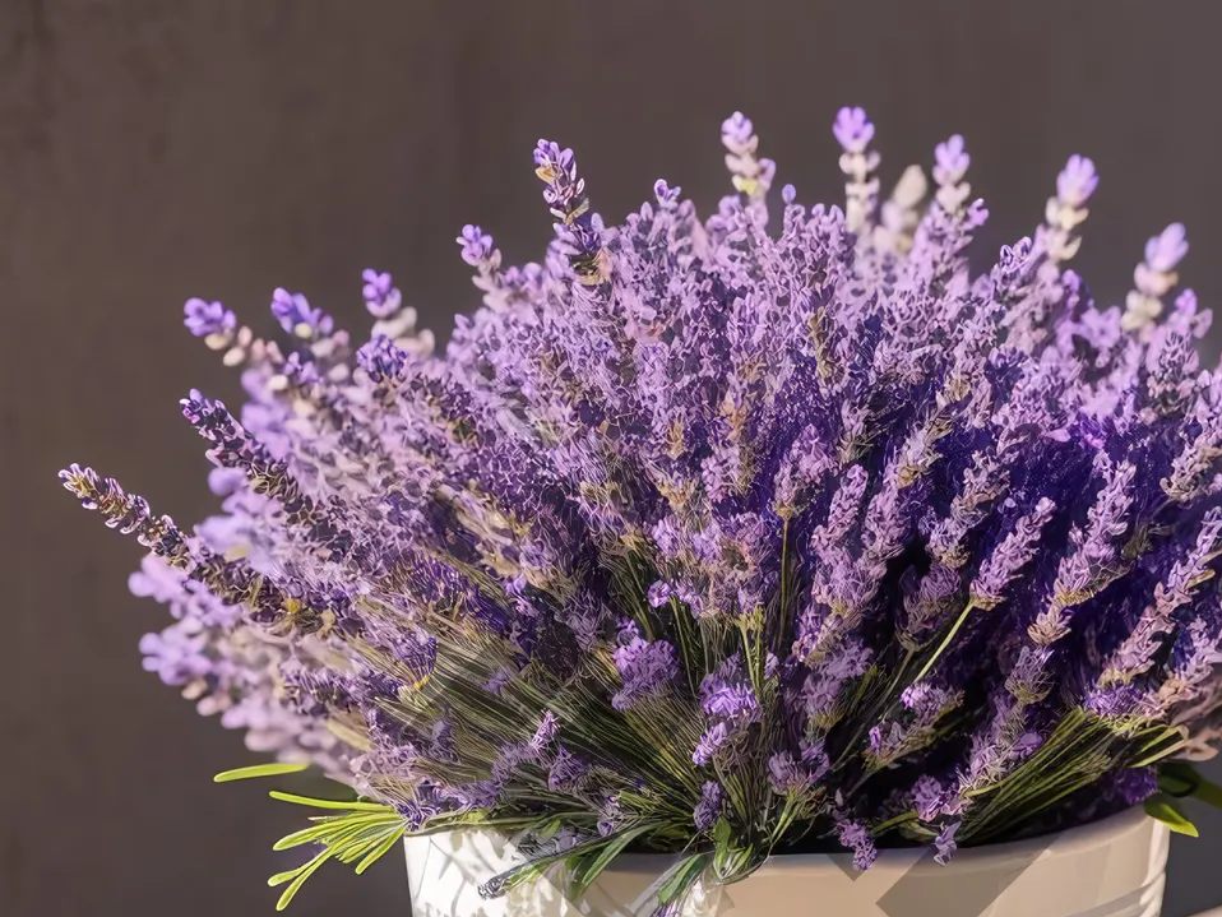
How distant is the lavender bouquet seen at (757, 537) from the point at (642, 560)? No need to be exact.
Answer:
Looks like 4 cm.
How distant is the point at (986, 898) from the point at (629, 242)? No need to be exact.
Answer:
Looks like 16 cm.
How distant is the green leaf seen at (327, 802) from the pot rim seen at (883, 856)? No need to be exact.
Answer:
Looks like 14 cm.
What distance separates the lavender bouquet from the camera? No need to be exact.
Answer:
The camera is 58 cm from the lavender bouquet.
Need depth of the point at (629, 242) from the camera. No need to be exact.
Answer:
Maybe 61 cm.
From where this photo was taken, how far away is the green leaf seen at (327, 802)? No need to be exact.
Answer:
That's 66 cm.
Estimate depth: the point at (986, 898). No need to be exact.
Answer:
The camera is 62 cm from the point at (986, 898).
